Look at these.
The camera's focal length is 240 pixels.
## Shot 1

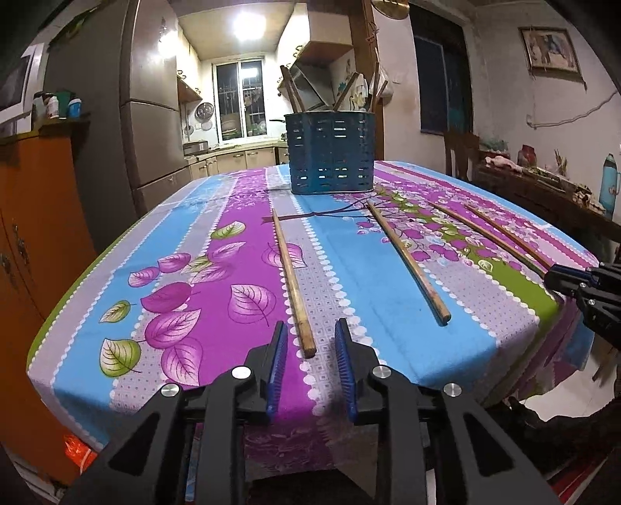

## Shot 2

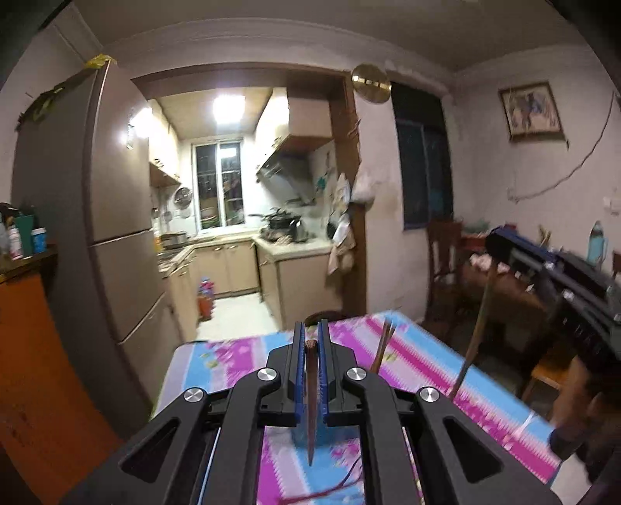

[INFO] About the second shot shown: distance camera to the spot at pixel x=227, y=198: 133 in
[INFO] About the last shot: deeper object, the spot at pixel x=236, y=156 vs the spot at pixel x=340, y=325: the spot at pixel x=236, y=156
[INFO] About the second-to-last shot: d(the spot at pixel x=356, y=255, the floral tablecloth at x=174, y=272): 7 in
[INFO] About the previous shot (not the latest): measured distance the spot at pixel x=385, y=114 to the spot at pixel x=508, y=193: 40 in
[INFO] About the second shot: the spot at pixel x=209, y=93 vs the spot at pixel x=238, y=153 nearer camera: the spot at pixel x=209, y=93
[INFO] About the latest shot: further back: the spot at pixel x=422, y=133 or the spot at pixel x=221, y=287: the spot at pixel x=221, y=287
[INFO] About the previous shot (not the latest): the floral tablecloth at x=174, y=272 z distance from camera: 8 in
